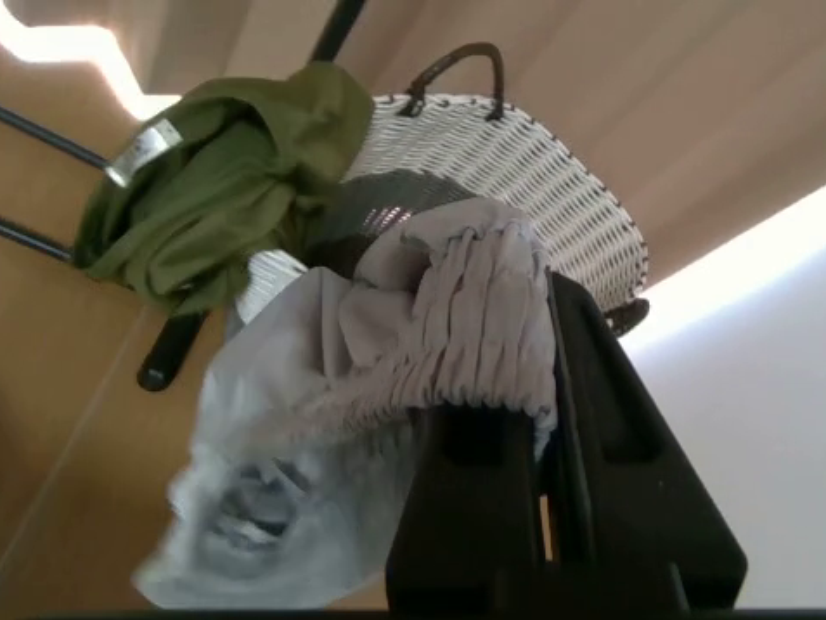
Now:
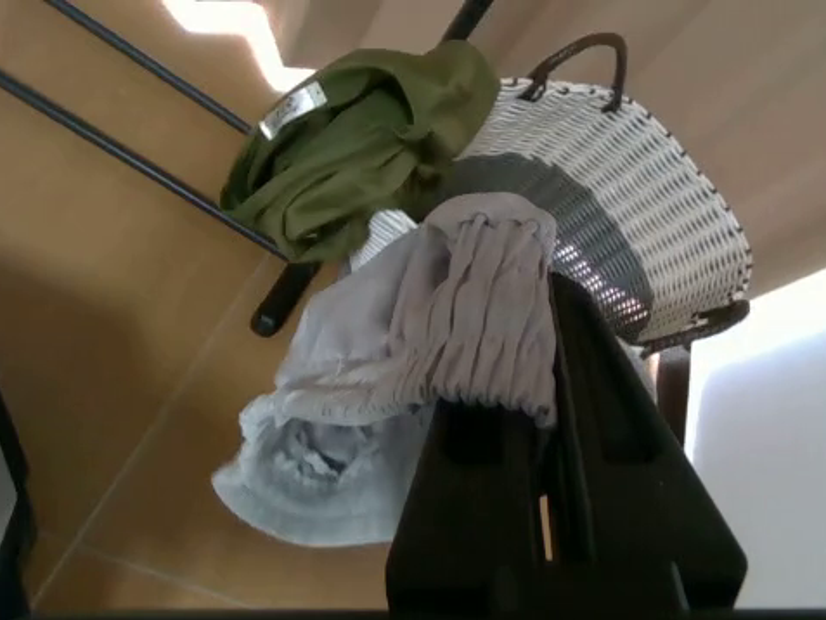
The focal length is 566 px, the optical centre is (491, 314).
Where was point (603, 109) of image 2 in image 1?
[487, 118]
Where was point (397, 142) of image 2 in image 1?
[266, 178]
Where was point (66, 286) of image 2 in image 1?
out of view
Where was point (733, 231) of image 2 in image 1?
[627, 225]
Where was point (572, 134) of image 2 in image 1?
[459, 144]
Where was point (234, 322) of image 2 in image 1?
[118, 381]
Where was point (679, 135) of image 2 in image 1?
[564, 138]
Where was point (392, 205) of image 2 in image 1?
[270, 245]
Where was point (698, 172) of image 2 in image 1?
[587, 171]
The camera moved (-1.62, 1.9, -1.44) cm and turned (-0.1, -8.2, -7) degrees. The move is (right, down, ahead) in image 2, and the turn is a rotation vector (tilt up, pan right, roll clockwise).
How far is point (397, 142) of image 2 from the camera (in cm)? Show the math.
Match in image 1: (266, 178)
Lens distortion: small
With the camera's turn undone = (266, 178) rotated by (0.1, 8.2, 7) degrees = (372, 162)
Disparity in x = 372 - 397 = -25 px
Pixels from centre = 372 - 491 = -119 px
Depth = (focal length × move right - pixels from centre × move ahead) / disparity = (566 × (-1.62) - (-119) × (-1.44)) / (-25) = (-916.92 - 171.36) / (-25) = -1088.28 / (-25) = 43.5 cm
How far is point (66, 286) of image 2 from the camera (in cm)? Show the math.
Match in image 1: out of view, so can't triangulate
Depth by eye ≈ 65.3 cm
